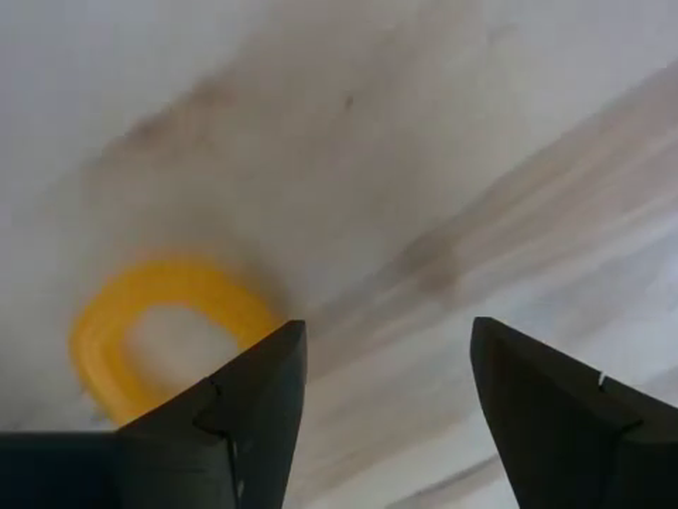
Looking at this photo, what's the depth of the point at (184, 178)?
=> I'd say 3.7 in.
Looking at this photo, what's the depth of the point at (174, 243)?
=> I'd say 3.9 in.
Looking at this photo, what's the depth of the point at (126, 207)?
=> I'd say 3.7 in.
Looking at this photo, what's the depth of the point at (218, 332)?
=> I'd say 4.3 in.
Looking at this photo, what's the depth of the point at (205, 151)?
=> I'd say 3.6 in.
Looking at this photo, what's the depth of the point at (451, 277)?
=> I'd say 4.3 in.
